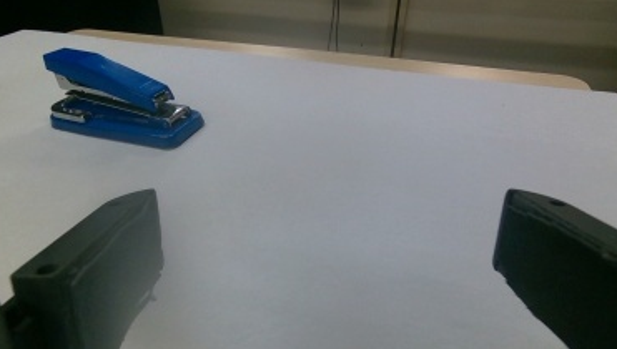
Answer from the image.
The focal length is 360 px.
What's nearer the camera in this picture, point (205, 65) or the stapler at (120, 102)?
The stapler at (120, 102)
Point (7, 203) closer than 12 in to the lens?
Yes
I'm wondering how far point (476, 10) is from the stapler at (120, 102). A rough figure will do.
54 in
